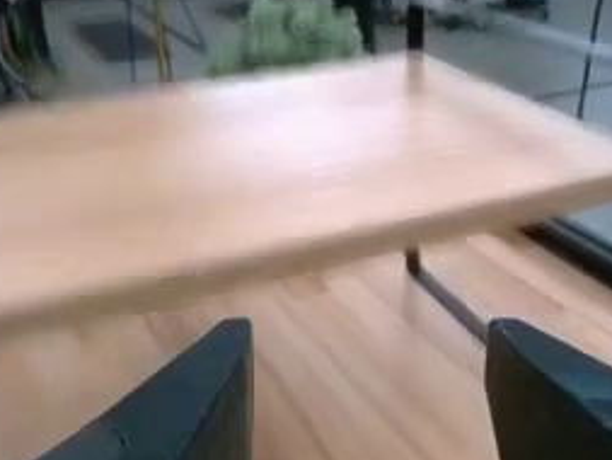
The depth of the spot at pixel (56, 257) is 25.1 centimeters.
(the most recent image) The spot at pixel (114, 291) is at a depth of 23.4 centimeters.
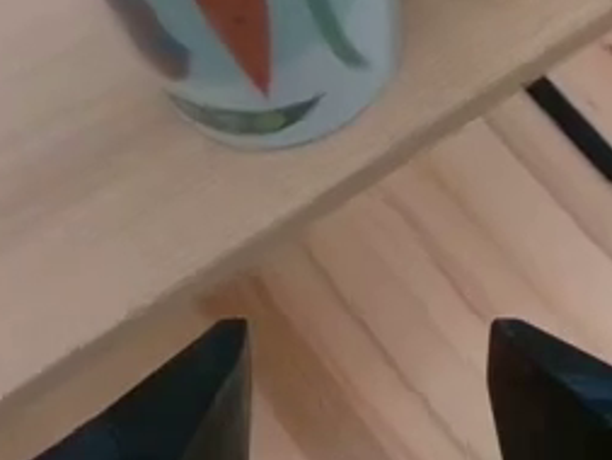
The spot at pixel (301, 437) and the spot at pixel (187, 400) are 23.5 centimeters apart.
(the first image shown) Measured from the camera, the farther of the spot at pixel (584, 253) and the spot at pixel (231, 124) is the spot at pixel (584, 253).
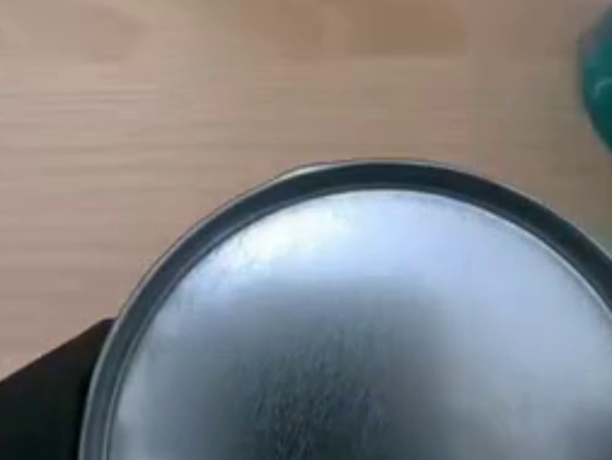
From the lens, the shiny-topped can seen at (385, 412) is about 8.1 centimeters away.
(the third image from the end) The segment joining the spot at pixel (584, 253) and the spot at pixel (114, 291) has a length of 37.2 centimeters.
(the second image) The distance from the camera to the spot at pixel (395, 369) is 31.0 centimeters.
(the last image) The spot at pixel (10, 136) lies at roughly 21.7 centimeters from the camera.
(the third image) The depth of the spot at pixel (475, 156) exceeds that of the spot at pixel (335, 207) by 14.0 centimeters.
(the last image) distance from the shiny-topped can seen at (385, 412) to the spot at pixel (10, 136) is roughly 16.9 centimeters
